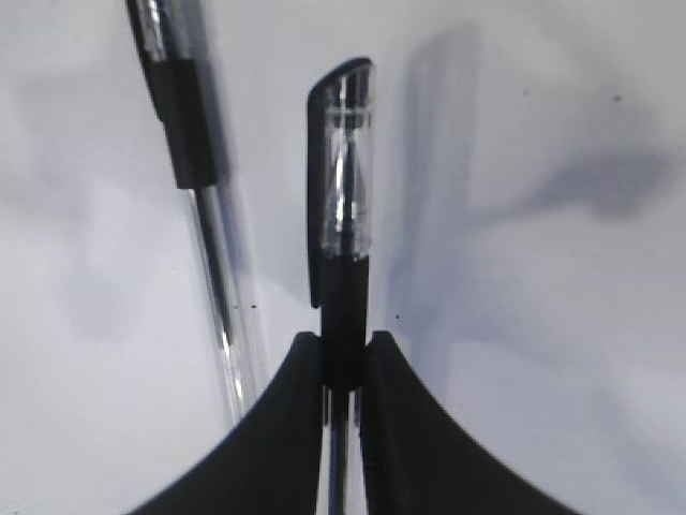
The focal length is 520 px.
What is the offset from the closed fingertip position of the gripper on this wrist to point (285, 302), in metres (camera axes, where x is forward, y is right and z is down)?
(0.026, -0.016, -0.007)

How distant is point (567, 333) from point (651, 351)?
2.2cm

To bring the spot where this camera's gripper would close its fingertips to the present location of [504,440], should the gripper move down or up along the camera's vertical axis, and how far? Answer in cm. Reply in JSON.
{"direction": "down", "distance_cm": 3.4}

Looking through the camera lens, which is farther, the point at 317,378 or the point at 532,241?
the point at 532,241

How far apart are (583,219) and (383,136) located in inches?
2.12

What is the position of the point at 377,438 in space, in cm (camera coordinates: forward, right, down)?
(8.4, 0.5, 3.2)

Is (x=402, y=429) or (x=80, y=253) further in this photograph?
(x=80, y=253)

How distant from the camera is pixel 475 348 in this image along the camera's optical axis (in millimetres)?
146

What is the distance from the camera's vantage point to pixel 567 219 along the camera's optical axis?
13.2 cm

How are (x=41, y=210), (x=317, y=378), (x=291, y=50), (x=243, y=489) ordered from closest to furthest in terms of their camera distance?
(x=243, y=489) → (x=317, y=378) → (x=291, y=50) → (x=41, y=210)

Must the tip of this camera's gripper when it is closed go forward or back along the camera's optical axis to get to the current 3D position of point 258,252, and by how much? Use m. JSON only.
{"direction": "forward", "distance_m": 0.022}

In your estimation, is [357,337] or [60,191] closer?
[357,337]

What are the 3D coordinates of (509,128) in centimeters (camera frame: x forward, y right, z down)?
(12.6, 3.9, -2.6)

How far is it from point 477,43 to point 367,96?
40 millimetres

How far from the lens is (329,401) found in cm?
11.7

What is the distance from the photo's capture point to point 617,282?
0.445ft

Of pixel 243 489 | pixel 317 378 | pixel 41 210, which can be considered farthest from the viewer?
pixel 41 210

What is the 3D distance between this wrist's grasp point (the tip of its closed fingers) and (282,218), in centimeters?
3.9

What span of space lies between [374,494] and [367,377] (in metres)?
0.020

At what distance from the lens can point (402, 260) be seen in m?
0.140

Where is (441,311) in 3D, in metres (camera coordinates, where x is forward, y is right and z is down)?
(0.143, 0.026, 0.020)

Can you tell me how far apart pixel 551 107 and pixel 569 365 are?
70 millimetres

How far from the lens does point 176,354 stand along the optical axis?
15.7cm

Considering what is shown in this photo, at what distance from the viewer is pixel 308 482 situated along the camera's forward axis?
0.069 meters

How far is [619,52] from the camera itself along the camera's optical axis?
0.118 meters

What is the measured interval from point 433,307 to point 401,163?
4.1cm

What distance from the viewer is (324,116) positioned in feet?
0.314
